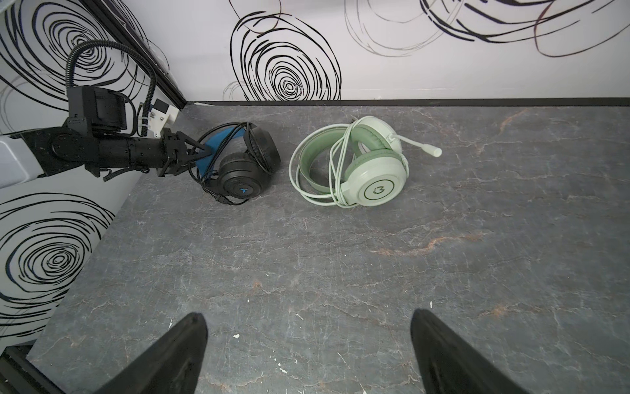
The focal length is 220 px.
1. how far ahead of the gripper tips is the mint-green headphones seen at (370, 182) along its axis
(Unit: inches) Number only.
10.2
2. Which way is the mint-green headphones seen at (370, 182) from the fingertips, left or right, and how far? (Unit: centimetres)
right 10.4
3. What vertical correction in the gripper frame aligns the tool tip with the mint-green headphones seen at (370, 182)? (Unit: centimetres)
down 5.3
